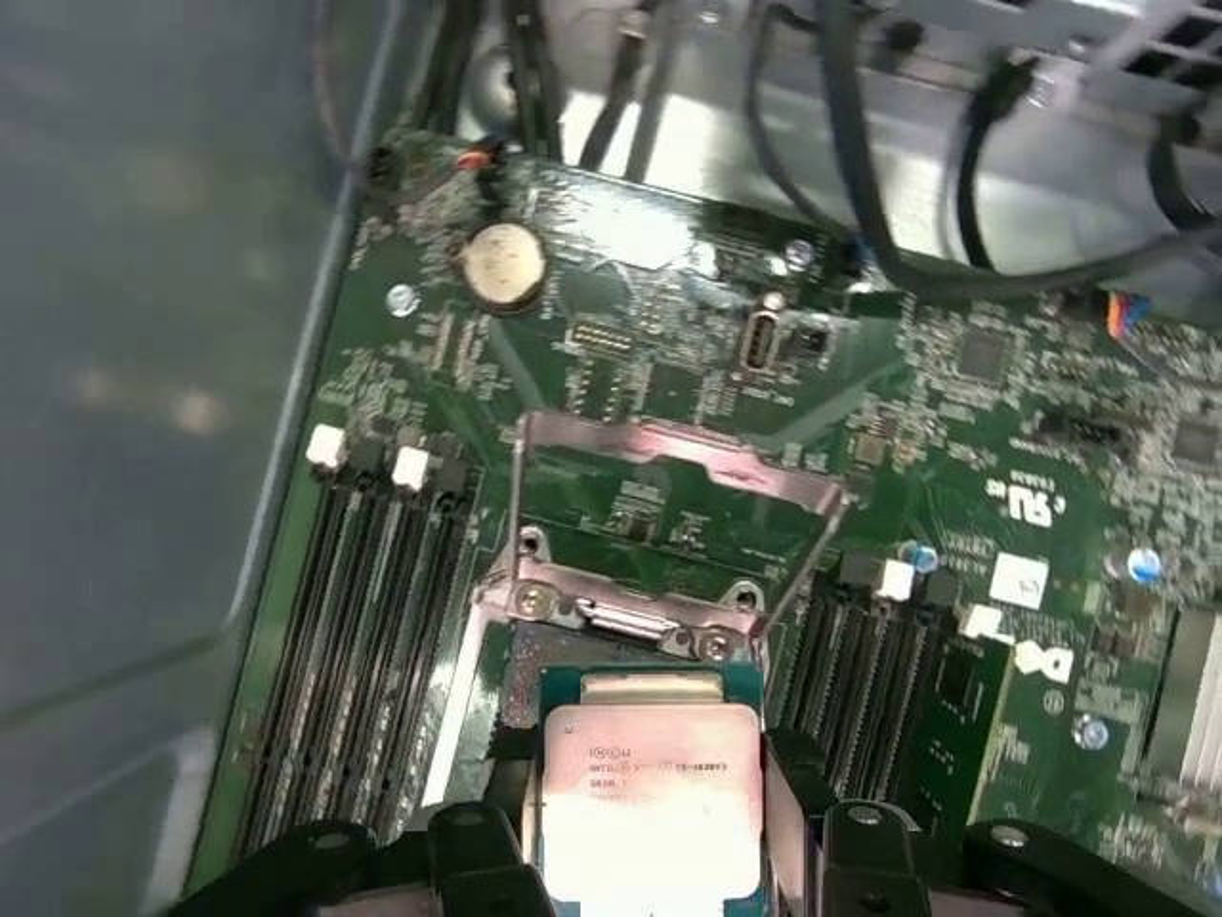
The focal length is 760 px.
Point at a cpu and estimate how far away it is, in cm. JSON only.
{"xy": [650, 805], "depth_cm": 14.8}
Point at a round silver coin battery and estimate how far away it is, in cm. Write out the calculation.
Pixel: (506, 264)
Endpoints: (487, 228), (526, 307)
Size in pixels = √((526 - 487)² + (307 - 228)²) = 88 px
Physical size ≈ 2.2 cm
Depth = focal length × physical size / size in pixels = 760 × 2.2 / 88 = 19.0 cm
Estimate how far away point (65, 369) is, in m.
0.111
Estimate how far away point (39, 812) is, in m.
0.131
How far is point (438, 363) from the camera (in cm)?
19.3
